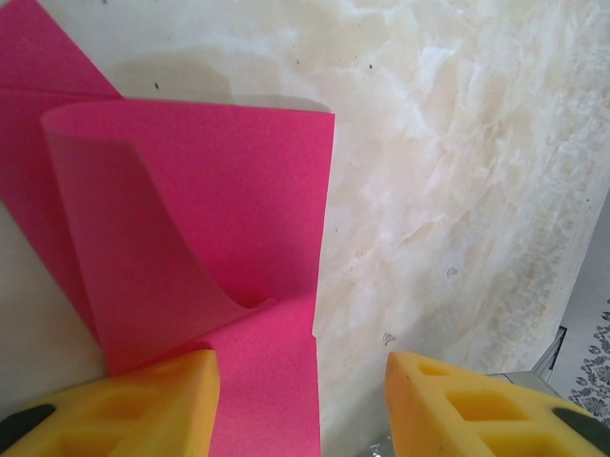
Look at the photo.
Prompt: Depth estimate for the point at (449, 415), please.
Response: 6.1 centimeters.

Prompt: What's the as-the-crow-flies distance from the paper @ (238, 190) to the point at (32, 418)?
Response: 5.4 centimeters.

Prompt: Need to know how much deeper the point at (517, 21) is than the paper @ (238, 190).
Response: 7.2 centimeters.

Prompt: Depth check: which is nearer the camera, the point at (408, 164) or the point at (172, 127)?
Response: The point at (172, 127).

